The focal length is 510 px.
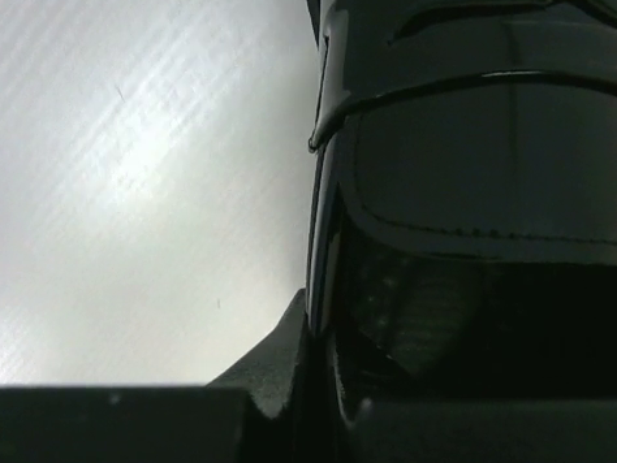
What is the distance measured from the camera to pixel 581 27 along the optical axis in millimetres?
91

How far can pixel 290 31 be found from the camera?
0.198 m

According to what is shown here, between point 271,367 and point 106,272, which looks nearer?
point 271,367

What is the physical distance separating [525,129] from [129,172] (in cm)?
17.1

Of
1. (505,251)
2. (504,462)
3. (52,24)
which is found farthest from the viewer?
(52,24)

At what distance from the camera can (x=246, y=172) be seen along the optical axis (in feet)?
0.715

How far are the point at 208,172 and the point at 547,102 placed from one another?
15.5 centimetres

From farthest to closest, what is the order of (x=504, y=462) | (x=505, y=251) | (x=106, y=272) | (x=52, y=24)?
(x=106, y=272), (x=52, y=24), (x=505, y=251), (x=504, y=462)

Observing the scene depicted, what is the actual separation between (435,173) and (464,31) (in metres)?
0.028

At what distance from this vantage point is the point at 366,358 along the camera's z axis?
0.302 feet

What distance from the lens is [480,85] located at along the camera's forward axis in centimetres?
8.9

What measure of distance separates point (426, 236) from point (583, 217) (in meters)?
0.026

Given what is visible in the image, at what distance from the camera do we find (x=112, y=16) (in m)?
0.193

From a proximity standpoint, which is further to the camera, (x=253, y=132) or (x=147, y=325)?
(x=147, y=325)

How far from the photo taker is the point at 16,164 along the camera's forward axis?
211mm

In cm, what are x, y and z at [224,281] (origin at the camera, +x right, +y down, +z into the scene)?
(-3.9, 2.3, 23.6)

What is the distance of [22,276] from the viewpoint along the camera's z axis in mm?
230

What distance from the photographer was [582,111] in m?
0.087

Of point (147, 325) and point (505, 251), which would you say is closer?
point (505, 251)

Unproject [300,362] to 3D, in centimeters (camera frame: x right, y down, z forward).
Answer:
(-0.1, 2.3, 9.0)

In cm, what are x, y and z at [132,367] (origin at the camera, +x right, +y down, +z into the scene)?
(-8.6, 6.7, 25.0)

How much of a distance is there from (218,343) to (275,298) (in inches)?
1.47

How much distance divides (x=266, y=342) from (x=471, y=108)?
0.059m
